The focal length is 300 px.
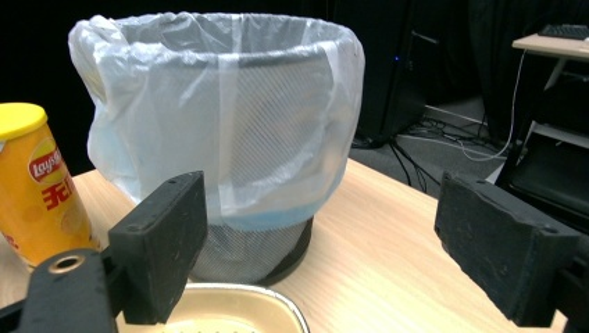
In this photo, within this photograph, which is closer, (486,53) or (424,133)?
(486,53)

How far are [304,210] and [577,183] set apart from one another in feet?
3.715

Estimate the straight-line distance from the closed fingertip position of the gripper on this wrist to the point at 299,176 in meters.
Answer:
0.144

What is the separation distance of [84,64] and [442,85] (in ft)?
8.042

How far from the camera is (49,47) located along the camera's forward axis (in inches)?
33.24

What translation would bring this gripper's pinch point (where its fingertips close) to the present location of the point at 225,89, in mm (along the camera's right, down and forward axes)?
(-53, -59, 85)

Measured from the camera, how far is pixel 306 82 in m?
0.218

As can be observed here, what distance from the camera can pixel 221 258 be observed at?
32.4 cm

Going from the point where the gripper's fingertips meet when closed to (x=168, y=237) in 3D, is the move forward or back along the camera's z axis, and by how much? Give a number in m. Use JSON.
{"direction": "back", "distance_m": 0.039}

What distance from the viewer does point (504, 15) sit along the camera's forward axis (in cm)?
178.9

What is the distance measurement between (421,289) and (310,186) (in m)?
0.215

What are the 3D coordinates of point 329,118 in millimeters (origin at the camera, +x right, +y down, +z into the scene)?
(30, -40, 246)

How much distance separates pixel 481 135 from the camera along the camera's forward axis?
2.189m

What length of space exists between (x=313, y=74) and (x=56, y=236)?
28.4 cm

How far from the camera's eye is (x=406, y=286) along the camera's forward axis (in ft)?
1.201

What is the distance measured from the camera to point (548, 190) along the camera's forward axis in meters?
0.933

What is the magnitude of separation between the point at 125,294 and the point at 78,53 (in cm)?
23.0

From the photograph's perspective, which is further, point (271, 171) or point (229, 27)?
point (229, 27)

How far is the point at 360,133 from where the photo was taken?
1971mm

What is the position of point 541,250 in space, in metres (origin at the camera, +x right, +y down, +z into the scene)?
(0.051, 0.017, 0.061)

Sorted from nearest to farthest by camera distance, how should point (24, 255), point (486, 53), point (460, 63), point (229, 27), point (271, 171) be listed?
point (271, 171) → point (24, 255) → point (229, 27) → point (486, 53) → point (460, 63)

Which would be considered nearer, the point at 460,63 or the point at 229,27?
the point at 229,27

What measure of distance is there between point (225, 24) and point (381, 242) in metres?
0.357

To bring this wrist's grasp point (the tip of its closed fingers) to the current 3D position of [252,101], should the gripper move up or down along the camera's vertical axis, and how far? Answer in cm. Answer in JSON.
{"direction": "up", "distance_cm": 5.4}

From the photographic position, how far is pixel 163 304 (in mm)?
71

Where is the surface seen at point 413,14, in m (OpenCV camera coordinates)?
(0.602, -0.767, 1.501)

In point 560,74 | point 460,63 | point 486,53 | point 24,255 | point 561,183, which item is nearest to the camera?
point 24,255
